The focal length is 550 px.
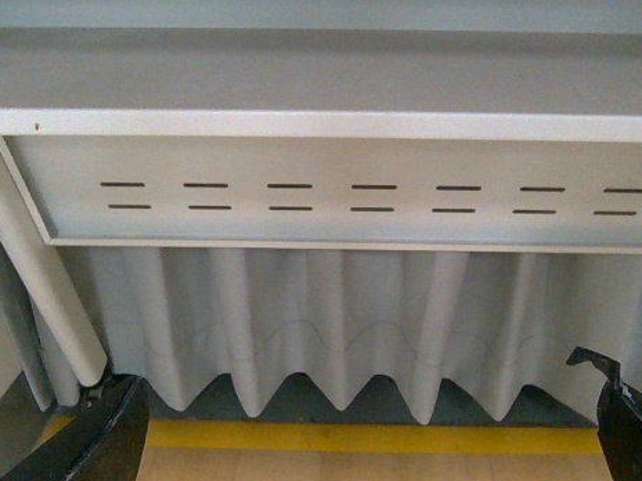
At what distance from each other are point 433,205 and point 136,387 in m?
0.50

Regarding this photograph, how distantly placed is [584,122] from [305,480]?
56.5 cm

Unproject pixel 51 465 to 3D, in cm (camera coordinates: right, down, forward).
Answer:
(-3.7, 3.1, 7.3)

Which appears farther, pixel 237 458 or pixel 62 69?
pixel 237 458

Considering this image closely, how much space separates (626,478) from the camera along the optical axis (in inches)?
3.45

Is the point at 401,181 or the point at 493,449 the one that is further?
the point at 493,449

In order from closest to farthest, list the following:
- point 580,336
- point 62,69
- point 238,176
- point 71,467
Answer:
point 71,467
point 62,69
point 238,176
point 580,336

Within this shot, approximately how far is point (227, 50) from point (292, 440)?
0.54 meters

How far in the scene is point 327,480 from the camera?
0.73 metres

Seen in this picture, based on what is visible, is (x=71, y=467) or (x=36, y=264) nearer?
(x=71, y=467)

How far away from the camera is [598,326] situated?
2.314 feet

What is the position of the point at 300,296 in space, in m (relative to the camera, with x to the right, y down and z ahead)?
(-0.028, 0.078, 0.761)

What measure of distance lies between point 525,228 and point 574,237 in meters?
0.06

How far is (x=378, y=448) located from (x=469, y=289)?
0.860 ft

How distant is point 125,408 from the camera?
87 millimetres

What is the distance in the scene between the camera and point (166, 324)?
725 millimetres

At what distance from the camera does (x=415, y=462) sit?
2.494 ft

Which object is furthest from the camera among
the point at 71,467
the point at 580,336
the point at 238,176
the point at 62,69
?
the point at 580,336

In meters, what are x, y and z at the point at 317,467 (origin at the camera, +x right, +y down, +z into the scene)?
(-0.005, 0.315, 0.750)

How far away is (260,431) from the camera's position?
0.80 m

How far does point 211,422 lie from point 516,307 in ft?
1.54

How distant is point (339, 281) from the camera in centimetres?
70.3

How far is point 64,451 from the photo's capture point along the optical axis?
0.08 meters
